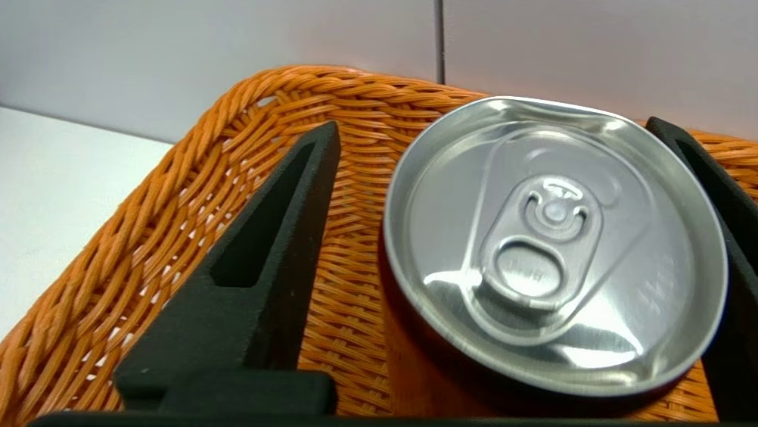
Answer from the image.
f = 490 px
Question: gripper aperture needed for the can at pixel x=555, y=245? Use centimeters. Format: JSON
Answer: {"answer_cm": 5.4}

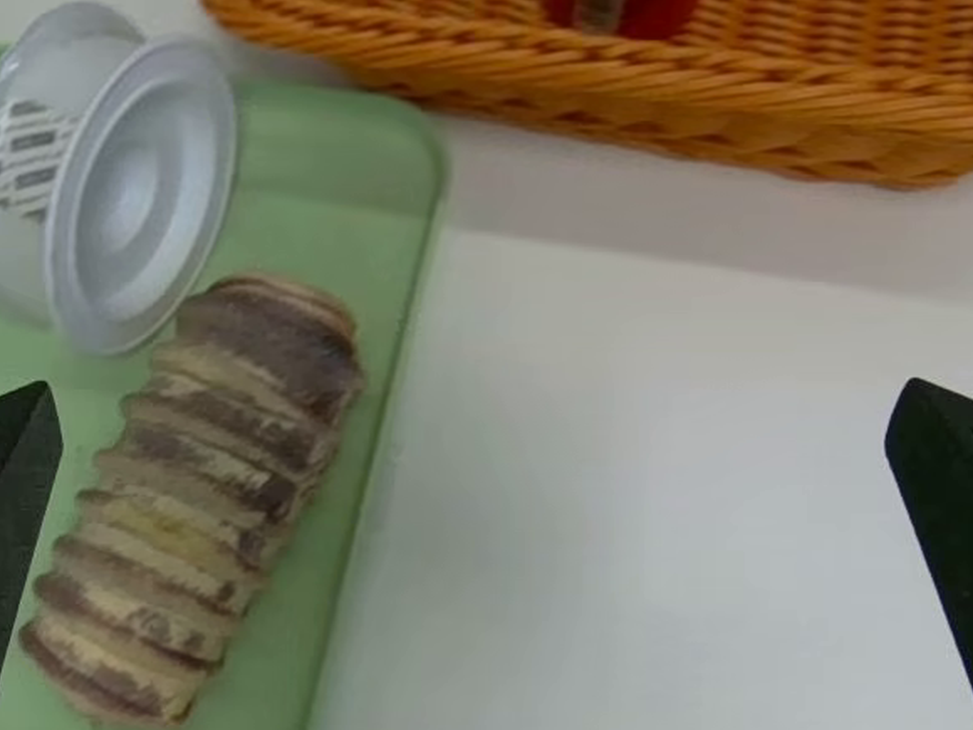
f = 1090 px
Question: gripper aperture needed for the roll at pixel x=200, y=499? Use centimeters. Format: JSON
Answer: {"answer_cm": 6.6}

